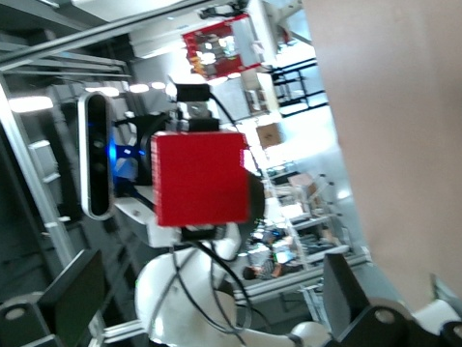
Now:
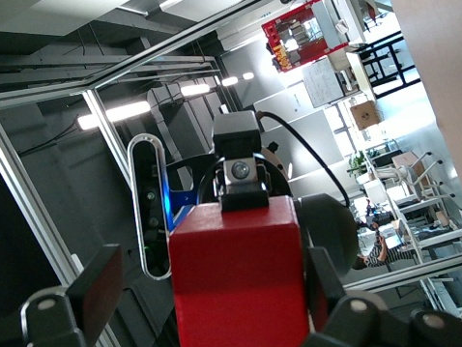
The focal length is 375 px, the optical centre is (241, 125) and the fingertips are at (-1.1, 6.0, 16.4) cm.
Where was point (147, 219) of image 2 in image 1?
[93, 164]
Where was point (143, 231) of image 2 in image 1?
[90, 174]
